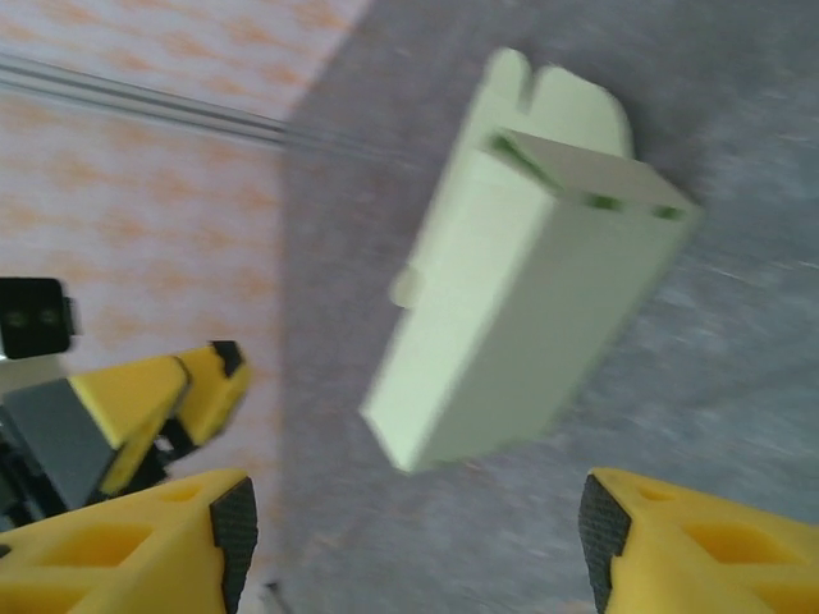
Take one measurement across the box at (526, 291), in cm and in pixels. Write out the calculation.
Real size ≈ 20.0 cm
Edge pixels: (452, 461), (612, 96)
Apparent size = sqrt((612 - 452)^2 + (461 - 96)^2) = 399 px
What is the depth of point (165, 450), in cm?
28.0
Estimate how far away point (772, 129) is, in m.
0.198
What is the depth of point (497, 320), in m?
0.188
